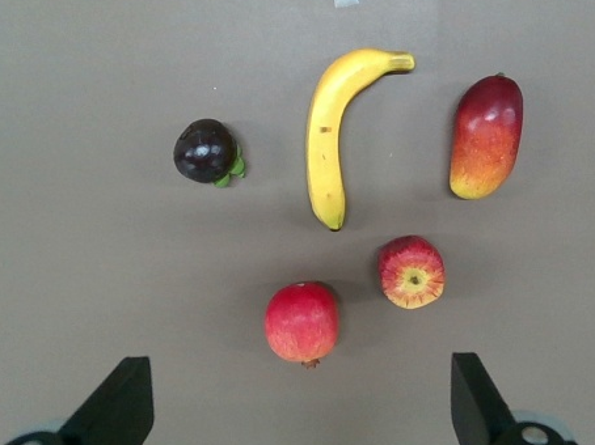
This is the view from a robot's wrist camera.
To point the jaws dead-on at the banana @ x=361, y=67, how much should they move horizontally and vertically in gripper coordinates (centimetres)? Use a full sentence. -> The in-plane displacement from the gripper axis to the banana @ x=361, y=67 amounts to 3.2 centimetres right and 13.5 centimetres up.
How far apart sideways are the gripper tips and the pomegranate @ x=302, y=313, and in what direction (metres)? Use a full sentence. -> Measured sideways from the fingers, the position of the pomegranate @ x=302, y=313 is 0.024 metres left.
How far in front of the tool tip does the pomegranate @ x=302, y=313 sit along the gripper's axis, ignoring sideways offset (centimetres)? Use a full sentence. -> Looking down the gripper's axis, the fingertips are behind the pomegranate @ x=302, y=313 by 31.9 centimetres.
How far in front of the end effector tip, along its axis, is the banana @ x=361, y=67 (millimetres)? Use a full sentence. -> The gripper's remaining advance to be level with the banana @ x=361, y=67 is 327 millimetres.
